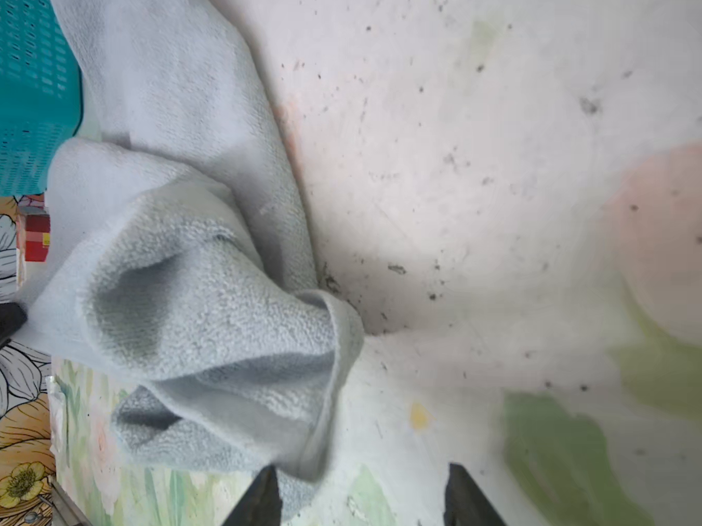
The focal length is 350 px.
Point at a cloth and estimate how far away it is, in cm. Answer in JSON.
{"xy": [175, 295], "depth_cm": 12.0}
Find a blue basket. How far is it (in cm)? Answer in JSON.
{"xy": [12, 72], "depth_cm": 35.8}
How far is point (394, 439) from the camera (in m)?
0.128
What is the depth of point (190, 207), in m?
0.123
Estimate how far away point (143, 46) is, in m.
0.185
